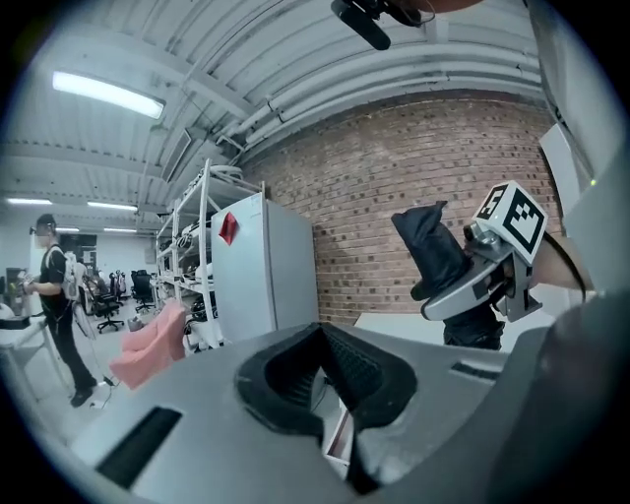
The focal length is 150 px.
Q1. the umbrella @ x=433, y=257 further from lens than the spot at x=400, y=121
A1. Nope

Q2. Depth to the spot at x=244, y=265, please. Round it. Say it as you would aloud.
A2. Seventy-one centimetres

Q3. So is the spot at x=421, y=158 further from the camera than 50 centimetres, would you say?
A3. Yep

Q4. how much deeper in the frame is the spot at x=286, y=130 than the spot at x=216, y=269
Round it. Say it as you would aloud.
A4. Fifty-three centimetres

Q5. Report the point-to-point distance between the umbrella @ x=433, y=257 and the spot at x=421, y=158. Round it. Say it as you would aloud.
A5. One hundred fourteen centimetres

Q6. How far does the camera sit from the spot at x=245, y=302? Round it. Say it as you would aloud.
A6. Seventy-one centimetres

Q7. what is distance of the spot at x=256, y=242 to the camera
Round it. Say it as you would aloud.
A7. Sixty-eight centimetres

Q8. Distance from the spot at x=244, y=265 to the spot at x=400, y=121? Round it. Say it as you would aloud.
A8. One hundred fifty-five centimetres

